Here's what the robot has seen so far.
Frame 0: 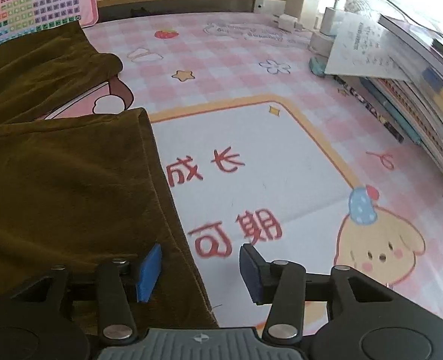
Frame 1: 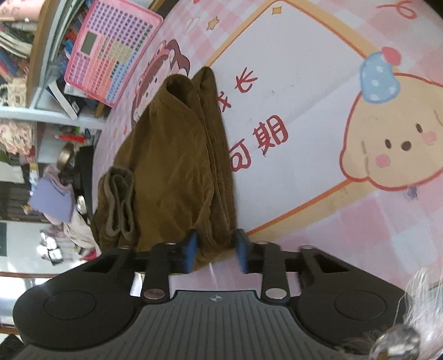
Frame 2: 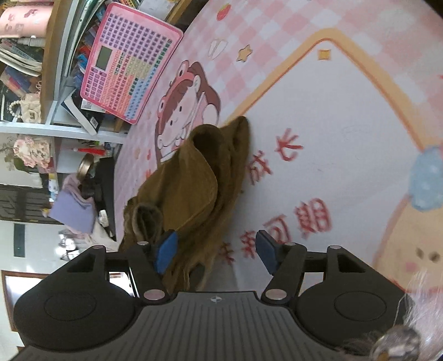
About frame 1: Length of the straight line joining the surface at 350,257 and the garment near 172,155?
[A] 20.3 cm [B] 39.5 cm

A

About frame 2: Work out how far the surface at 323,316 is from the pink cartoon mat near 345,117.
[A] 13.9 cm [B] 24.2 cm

A

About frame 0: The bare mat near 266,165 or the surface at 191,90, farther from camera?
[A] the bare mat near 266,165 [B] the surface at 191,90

B

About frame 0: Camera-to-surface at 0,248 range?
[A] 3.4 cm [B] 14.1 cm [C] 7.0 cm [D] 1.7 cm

B

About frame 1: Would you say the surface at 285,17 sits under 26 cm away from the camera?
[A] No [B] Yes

B

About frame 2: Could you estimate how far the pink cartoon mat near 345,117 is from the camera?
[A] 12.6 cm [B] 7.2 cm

A

